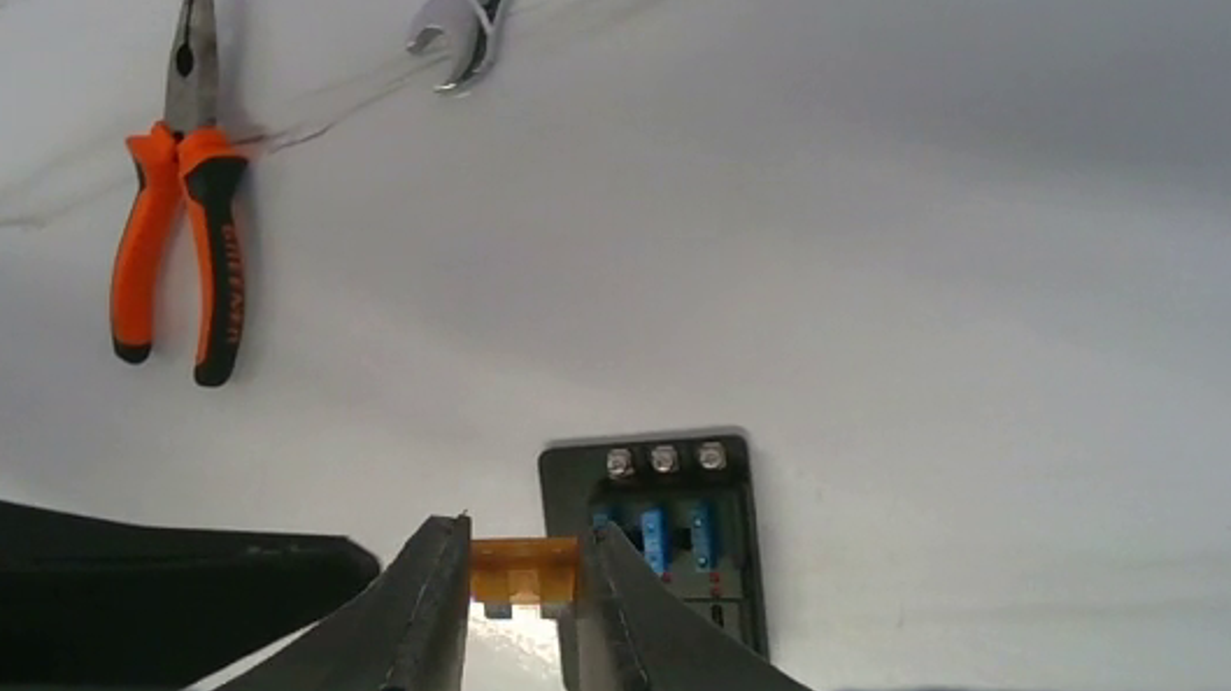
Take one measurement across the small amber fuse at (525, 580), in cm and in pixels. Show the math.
True size ≈ 1.1 cm
Edge pixels: (525, 538), (525, 606)
Size in the image = 606 - 538 = 68 px
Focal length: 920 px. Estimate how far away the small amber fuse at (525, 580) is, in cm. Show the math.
Distance from the camera = focal length * true size / size in the image = 920 * 1.1 / 68 = 14.9 cm
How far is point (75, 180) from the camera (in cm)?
39.2
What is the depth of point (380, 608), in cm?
10.1
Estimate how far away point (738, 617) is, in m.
0.273
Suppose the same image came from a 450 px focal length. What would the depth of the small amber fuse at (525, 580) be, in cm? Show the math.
Distance from the camera = focal length * true size / size in the image = 450 * 1.1 / 68 = 7.3 cm
